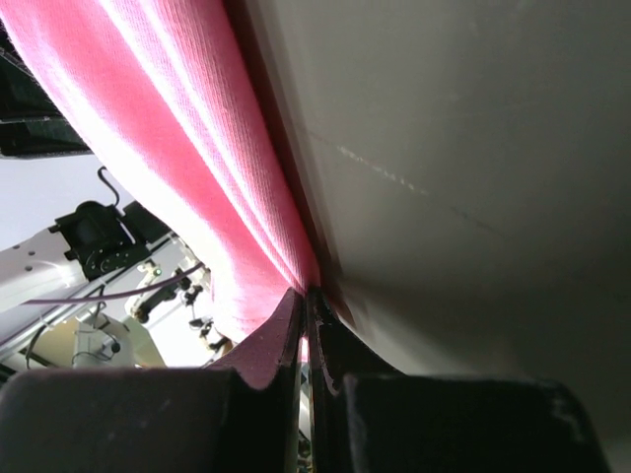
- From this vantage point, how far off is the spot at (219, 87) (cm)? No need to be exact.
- 9 cm
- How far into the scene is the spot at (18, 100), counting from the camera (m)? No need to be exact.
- 0.24 m
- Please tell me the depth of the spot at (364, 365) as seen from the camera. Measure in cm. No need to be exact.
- 8 cm
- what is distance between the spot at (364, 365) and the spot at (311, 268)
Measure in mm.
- 61 mm
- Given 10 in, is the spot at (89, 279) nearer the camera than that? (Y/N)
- N
